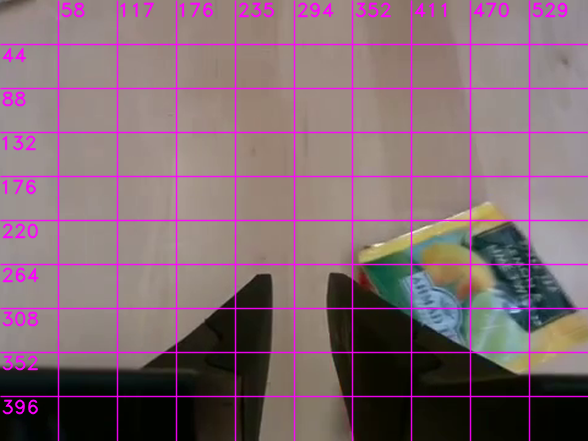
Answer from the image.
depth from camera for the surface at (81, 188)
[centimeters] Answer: 14.9 cm
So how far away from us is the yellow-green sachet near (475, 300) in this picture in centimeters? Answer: 15.9 cm
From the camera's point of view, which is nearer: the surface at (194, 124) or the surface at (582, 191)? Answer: the surface at (194, 124)
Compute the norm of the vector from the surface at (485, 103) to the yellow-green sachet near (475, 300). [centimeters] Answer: 10.1 cm
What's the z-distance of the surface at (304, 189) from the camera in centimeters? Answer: 16.8 cm
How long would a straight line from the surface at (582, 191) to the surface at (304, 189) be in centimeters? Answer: 13.6 cm
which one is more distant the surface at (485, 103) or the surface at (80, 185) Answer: the surface at (485, 103)
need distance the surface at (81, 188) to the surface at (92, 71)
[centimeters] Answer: 5.3 cm
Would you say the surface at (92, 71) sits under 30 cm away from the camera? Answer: yes
